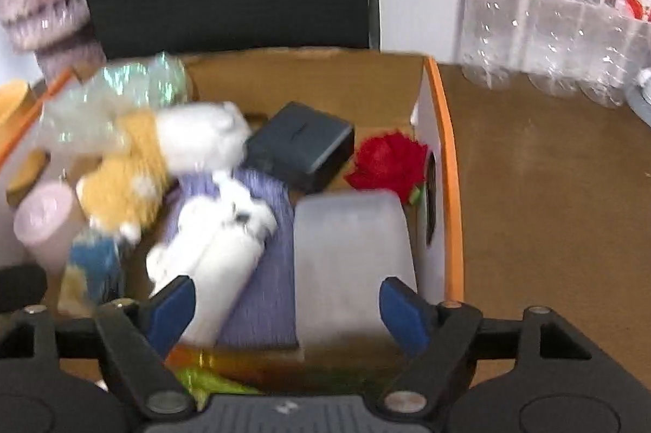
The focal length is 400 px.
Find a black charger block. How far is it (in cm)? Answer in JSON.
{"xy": [302, 146], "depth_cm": 27.1}
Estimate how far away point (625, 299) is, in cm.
19.3
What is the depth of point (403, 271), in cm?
19.8
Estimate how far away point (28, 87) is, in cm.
33.2
